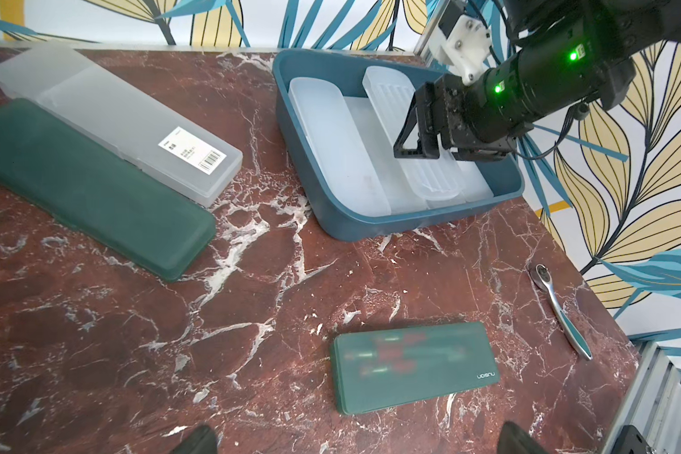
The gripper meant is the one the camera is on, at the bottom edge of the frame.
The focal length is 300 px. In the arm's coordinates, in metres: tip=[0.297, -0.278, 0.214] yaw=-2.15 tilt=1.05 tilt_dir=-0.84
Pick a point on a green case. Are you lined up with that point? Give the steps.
Green case: pixel (17, 143)
Where the gripper would land if lowered vertically: (259, 445)
Error right in the image ≈ -0.235 m
Error up in the image ≈ 0.206 m
Image right, in the arm's axes = (cos(yaw), sin(yaw)) = (cos(-2.15), sin(-2.15)) = (-0.547, -0.837)
Image up, in the arm's axes = (-sin(yaw), cos(yaw)) = (0.837, -0.547)
Move = error right × image right + error up × image up = -0.235 × (-0.547, -0.837) + 0.206 × (0.837, -0.547) = (0.301, 0.084) m
Target = tip + move = (0.297, -0.278) + (0.301, 0.084) = (0.598, -0.194) m
Distance to move = √(0.301² + 0.084²) = 0.313 m
Lined up (within 0.02 m)? 0.313 ≥ 0.02, so no
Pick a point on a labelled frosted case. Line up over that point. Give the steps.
Labelled frosted case: pixel (50, 74)
Where the gripper would land if lowered vertically: (259, 445)
Error right in the image ≈ -0.248 m
Error up in the image ≈ 0.291 m
Image right, in the arm's axes = (cos(yaw), sin(yaw)) = (cos(-2.15), sin(-2.15)) = (-0.547, -0.837)
Image up, in the arm's axes = (-sin(yaw), cos(yaw)) = (0.837, -0.547)
Move = error right × image right + error up × image up = -0.248 × (-0.547, -0.837) + 0.291 × (0.837, -0.547) = (0.379, 0.048) m
Target = tip + move = (0.297, -0.278) + (0.379, 0.048) = (0.676, -0.230) m
Distance to move = √(0.379² + 0.048²) = 0.382 m
Lined up before moving (within 0.02 m)? 0.382 ≥ 0.02, so no
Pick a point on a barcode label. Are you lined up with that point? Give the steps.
Barcode label: pixel (180, 143)
Where the gripper would land if lowered vertically: (259, 445)
Error right in the image ≈ -0.124 m
Error up in the image ≈ 0.253 m
Image right, in the arm's axes = (cos(yaw), sin(yaw)) = (cos(-2.15), sin(-2.15)) = (-0.547, -0.837)
Image up, in the arm's axes = (-sin(yaw), cos(yaw)) = (0.837, -0.547)
Move = error right × image right + error up × image up = -0.124 × (-0.547, -0.837) + 0.253 × (0.837, -0.547) = (0.280, -0.035) m
Target = tip + move = (0.297, -0.278) + (0.280, -0.035) = (0.577, -0.313) m
Distance to move = √(0.280² + (-0.035)²) = 0.282 m
Lined up (within 0.02 m)? 0.282 ≥ 0.02, so no
